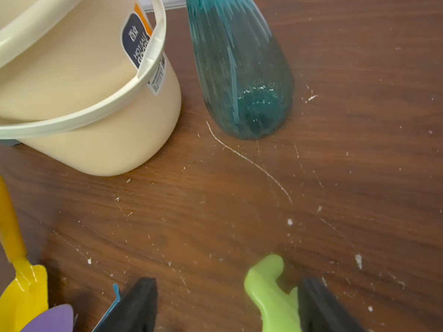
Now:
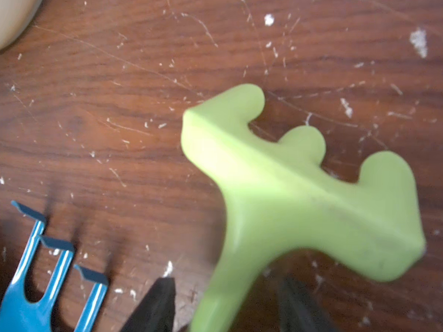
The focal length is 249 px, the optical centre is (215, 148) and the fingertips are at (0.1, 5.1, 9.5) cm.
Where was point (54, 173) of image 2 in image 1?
[136, 268]
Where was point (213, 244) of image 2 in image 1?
out of view
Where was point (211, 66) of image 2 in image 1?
[256, 235]
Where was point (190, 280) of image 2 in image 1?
out of view
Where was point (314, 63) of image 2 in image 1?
[310, 253]
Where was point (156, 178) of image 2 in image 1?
[211, 292]
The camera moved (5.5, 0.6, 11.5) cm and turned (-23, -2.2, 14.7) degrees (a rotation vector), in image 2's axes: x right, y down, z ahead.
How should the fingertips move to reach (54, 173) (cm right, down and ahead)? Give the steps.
In image 1: (136, 268)
Lens distortion: small
Without the rotation = (136, 268) rotated by (23, 2.2, -14.7) degrees = (171, 173)
Shift in x = 171 − 54 = 117 px
Pixels from centre = 171 − 215 = -44 px
Depth = (focal length × move right − pixels from centre × move ahead) / shift = (249 × 5.5 − (-44) × 11.5) / 117 = (1369.5 − (-506)) / 117 = 1875.5 / 117 = 16.0 cm
Right of the camera = (x − centre x) × depth / focal length = (54 − 215) × 16.0 / 249 = -10.3 cm
Down from the camera = (y − centre y) × depth / focal length = (173 − 148) × 16.0 / 249 = 1.6 cm
From the fingertips = (right, down, depth) − fingertips = (-10.3, 1.6, 16.0) − (0.1, 5.1, 9.5) = (-10.4, -3.5, 6.5) cm
Between the fingers? no
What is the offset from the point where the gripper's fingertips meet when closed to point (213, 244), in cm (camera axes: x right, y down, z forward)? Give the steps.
In image 1: out of view, so can't triangulate
Depth by eye ≈ 11.4 cm
Right of the camera ≈ -0.1 cm
Down from the camera ≈ 4.1 cm
From the fingertips = (right, down, depth) − fingertips = (-0.1, 4.1, 11.4) − (0.1, 5.1, 9.5) = (-0.2, -1.0, 1.9) cm
Between the fingers? no
